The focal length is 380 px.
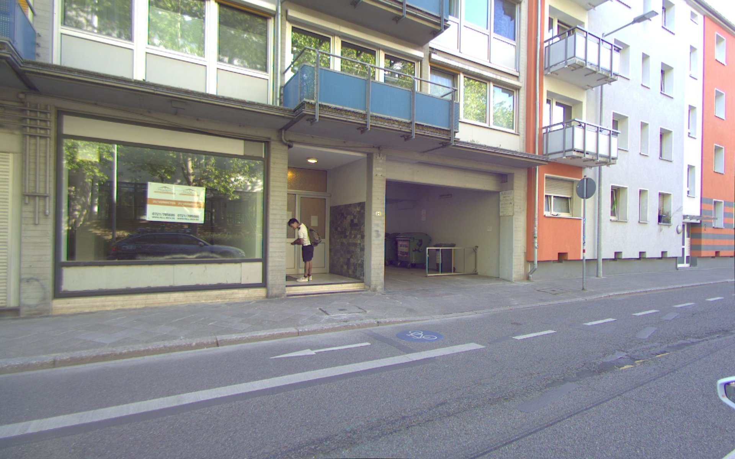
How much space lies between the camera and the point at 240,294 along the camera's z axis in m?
7.95

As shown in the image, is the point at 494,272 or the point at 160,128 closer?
the point at 160,128

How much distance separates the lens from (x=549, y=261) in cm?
1311

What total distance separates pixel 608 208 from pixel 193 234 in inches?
784

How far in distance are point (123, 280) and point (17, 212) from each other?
1856 millimetres

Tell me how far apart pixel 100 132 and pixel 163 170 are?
21.0ft

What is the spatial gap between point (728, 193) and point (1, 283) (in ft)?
97.4

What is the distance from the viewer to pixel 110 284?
22.4 feet

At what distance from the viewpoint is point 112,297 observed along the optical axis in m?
6.81

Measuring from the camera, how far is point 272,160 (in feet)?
26.8

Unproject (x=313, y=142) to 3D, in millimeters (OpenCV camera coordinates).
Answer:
(-1300, -1987, 8675)

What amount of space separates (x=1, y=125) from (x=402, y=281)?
869cm

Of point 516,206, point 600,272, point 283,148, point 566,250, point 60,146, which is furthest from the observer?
point 600,272

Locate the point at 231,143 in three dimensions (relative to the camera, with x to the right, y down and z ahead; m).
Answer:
(-2.88, -1.77, 7.83)

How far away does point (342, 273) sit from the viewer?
34.8 feet

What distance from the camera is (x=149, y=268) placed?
7.13 metres

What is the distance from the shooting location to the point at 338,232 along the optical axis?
1100 centimetres

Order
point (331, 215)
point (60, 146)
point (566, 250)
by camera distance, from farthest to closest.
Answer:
point (566, 250), point (331, 215), point (60, 146)

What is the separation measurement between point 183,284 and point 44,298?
2.08 meters

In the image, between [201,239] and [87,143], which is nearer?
[87,143]

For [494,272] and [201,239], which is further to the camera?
[201,239]

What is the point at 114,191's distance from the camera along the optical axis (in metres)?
16.7

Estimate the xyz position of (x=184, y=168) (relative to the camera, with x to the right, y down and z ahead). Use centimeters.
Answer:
(-476, -158, 968)
